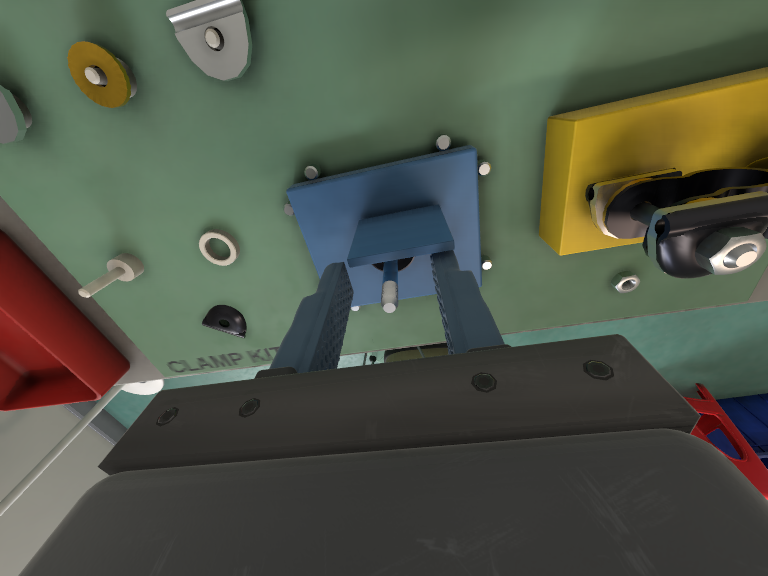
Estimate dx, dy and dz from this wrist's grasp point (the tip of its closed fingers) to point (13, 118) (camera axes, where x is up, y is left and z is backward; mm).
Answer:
(80, 199, -1)

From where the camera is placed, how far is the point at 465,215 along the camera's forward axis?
6.85 inches

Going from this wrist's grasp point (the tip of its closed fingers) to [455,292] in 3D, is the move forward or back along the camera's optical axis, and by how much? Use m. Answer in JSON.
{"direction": "back", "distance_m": 0.047}

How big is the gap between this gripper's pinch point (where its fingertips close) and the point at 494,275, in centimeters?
9.7

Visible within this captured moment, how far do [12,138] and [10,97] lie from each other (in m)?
0.02

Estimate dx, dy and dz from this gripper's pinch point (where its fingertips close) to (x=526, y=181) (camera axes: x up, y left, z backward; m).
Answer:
(0.055, -0.083, -0.023)

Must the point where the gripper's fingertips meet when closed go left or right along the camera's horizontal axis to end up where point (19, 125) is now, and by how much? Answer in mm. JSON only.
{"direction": "left", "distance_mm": 199}

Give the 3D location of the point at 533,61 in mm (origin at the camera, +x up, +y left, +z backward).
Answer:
(113, -74, -145)

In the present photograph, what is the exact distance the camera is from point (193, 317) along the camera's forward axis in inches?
9.56

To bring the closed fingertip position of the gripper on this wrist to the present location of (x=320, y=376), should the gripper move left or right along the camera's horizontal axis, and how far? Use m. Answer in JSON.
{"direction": "left", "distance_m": 0.018}

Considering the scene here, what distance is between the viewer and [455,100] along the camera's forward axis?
0.15 metres

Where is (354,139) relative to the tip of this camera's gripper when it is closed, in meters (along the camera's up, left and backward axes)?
(0.076, 0.020, -0.014)

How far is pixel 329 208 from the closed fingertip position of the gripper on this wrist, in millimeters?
57

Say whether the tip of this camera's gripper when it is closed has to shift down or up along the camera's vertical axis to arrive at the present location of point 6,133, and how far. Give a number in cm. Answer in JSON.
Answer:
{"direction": "up", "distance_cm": 7.5}

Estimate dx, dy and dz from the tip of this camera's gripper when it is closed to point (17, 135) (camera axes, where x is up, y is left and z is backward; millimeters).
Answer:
(74, 203, -6)

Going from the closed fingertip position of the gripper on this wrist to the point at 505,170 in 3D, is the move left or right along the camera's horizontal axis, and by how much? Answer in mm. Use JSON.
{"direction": "right", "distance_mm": 69}

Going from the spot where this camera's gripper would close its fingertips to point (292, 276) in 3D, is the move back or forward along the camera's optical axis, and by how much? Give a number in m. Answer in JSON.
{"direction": "forward", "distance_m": 0.065}

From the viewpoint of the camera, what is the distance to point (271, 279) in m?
0.22
